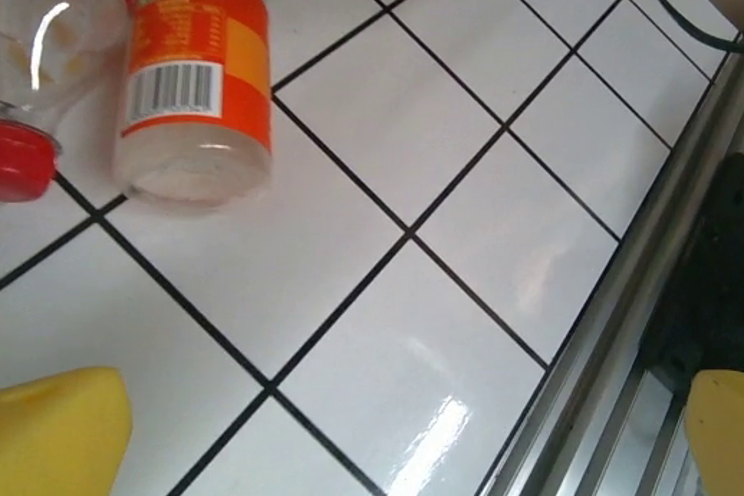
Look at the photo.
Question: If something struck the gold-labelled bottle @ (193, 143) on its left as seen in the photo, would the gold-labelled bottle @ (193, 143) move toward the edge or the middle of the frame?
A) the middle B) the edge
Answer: A

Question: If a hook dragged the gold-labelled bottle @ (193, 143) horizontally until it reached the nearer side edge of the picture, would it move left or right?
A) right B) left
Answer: B

